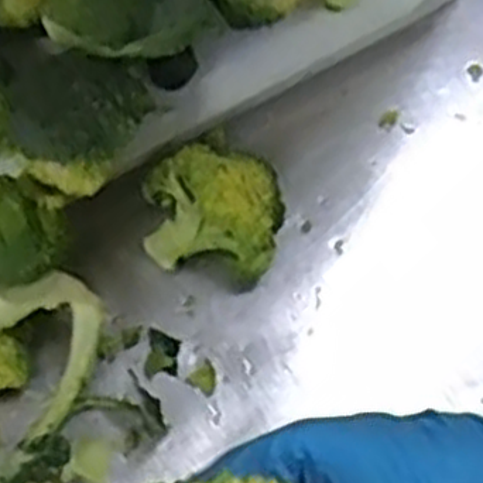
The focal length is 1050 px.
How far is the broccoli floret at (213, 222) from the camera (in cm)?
43.9
